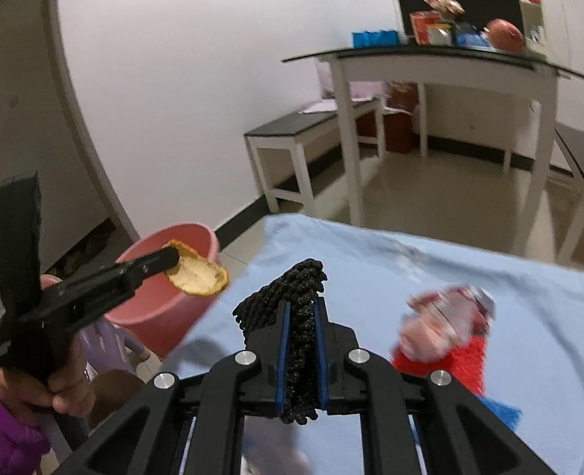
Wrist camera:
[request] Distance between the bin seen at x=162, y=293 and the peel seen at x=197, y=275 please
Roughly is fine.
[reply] 0.33 metres
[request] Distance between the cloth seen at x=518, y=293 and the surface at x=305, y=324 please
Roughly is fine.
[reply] 0.27 metres
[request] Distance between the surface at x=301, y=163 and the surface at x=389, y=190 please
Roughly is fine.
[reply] 0.56 metres
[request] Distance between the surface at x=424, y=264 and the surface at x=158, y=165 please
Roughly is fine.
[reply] 0.96 metres
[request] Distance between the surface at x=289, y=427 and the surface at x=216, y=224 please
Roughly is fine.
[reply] 1.08 metres
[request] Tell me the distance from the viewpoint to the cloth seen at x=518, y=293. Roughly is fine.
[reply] 0.21 metres
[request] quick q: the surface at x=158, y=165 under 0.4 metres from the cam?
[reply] no
